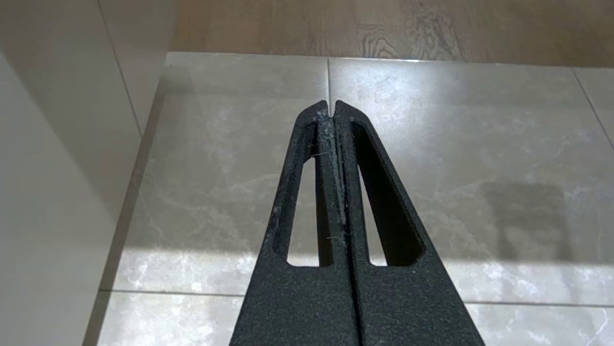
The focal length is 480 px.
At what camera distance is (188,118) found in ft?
3.398

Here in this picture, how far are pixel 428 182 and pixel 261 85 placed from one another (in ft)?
1.431

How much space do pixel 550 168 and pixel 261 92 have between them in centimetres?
63.8

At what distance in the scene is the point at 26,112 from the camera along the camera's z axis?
1.532ft

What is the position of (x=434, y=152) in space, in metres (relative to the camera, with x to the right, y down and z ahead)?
(0.265, -0.044, 1.020)

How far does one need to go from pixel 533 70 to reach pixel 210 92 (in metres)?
0.795

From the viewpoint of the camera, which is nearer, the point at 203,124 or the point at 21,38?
the point at 21,38

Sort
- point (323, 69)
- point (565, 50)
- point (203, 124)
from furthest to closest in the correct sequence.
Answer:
point (565, 50) → point (323, 69) → point (203, 124)

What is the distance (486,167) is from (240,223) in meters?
0.516

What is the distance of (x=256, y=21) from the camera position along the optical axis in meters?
1.258

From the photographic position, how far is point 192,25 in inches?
48.72

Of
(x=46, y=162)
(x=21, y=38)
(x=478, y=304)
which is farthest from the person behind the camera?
(x=478, y=304)

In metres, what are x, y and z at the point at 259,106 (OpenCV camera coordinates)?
(-0.106, -0.150, 1.069)

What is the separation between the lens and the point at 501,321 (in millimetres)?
811

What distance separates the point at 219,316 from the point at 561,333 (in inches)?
21.92

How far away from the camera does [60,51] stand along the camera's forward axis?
0.526m

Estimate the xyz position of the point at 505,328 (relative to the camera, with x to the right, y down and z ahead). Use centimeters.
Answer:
(32.1, 25.1, 80.5)

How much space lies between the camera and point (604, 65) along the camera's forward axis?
4.038 ft

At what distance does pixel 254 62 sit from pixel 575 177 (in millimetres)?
746

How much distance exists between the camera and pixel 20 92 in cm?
45.4

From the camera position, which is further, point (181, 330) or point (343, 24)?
point (343, 24)

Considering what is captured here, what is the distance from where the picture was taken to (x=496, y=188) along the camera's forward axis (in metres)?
0.976
